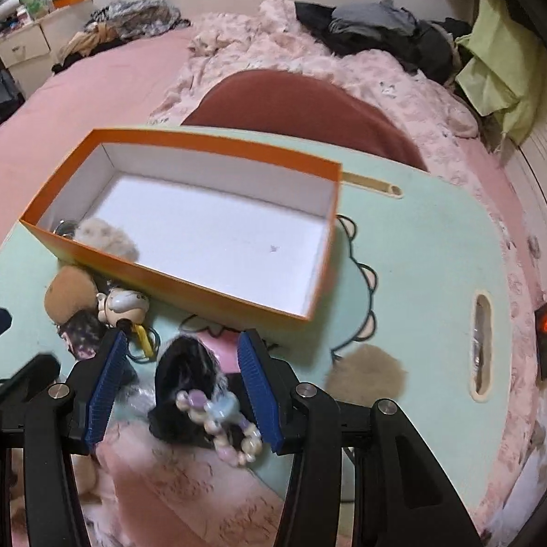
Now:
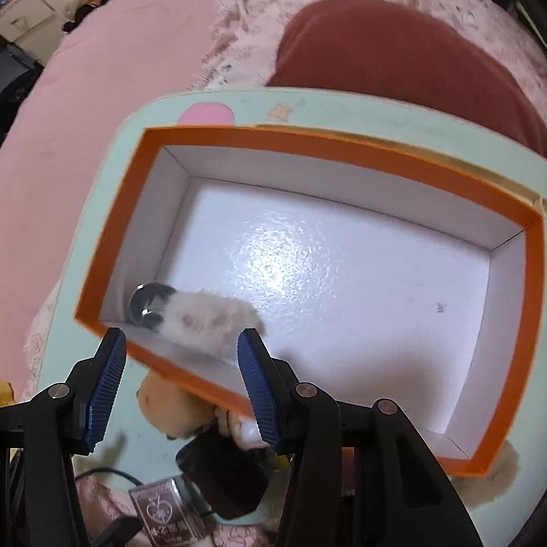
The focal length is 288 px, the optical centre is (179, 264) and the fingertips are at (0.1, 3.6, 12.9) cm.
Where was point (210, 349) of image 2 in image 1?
[98, 247]
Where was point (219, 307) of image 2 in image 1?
[107, 224]
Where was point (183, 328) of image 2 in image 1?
[84, 234]
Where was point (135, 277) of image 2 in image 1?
[62, 216]
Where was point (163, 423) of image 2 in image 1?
[56, 307]
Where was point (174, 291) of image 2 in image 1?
[84, 220]
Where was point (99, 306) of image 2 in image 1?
[37, 220]
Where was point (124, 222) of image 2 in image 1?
[65, 178]
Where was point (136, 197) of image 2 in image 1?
[74, 169]
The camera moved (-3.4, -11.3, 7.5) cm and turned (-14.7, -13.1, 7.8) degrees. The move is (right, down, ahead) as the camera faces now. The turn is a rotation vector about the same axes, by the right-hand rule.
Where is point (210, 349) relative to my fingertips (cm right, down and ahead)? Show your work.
Match in image 1: (98, 247)
Lens distortion: small
Corrected for the turn = (98, 247) rotated by (14.7, 13.1, -7.8) degrees = (157, 179)
Disparity in y = 179 - 349 = -170 px
Pixels from centre = 179 - 264 = -85 px
Depth = (focal length · move down - pixels from centre · move ahead) / disparity = (288 · (-11.3) - (-85) · 7.5) / (-170) = (-3254.4 - (-637.5)) / (-170) = -2616.9 / (-170) = 15.4 cm
Right of the camera ≈ 1.7 cm
Down from the camera ≈ 4.7 cm
From the fingertips = (right, down, depth) - fingertips = (1.7, 4.7, 15.4) - (0.1, 3.6, 12.9) = (1.6, 1.1, 2.5) cm
Would the fingertips close on that exact spot? no
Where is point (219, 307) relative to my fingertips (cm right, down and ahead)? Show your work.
Match in image 1: (107, 224)
Lens distortion: small
Corrected for the turn = (107, 224) rotated by (14.7, 13.1, -7.8) degrees = (162, 153)
Disparity in y = 153 - 307 = -154 px
Pixels from centre = 153 - 264 = -111 px
Depth = (focal length · move down - pixels from centre · move ahead) / disparity = (288 · (-11.3) - (-111) · 7.5) / (-154) = (-3254.4 - (-832.5)) / (-154) = -2421.9 / (-154) = 15.7 cm
Right of the camera = (x - centre x) · depth / focal length = (219 - 179) · 15.7 / 288 = 2.2 cm
Down from the camera = (y - centre y) · depth / focal length = (307 - 264) · 15.7 / 288 = 2.3 cm
From the fingertips = (right, down, depth) - fingertips = (2.2, 2.3, 15.7) - (0.1, 3.6, 12.9) = (2.1, -1.3, 2.8) cm
Would the fingertips close on that exact spot? no
